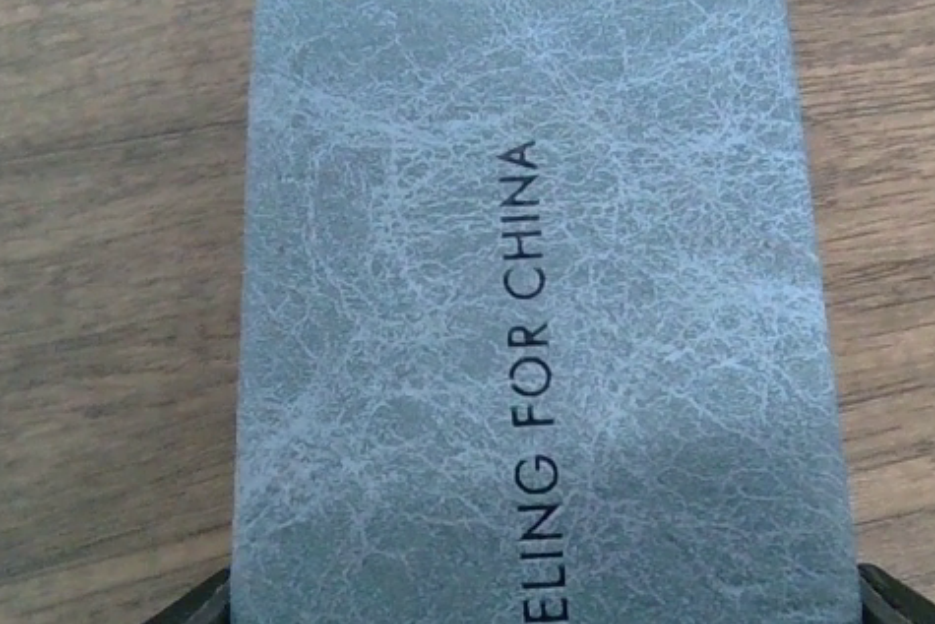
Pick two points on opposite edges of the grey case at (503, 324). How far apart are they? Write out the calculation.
Real size ≈ 6.3 cm
Opposite edges: (245, 324), (823, 324)
Size in pixels = 823 - 245 = 578 px
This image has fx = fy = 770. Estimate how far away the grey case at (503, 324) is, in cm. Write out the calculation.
Distance from the camera = focal length · real size / size in pixels = 770 · 6.3 / 578 = 8.4 cm
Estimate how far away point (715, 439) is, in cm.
8.1
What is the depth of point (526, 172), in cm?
8.7
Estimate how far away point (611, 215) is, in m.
0.086
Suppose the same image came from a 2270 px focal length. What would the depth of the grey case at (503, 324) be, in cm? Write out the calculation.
Distance from the camera = focal length · real size / size in pixels = 2270 · 6.3 / 578 = 24.7 cm
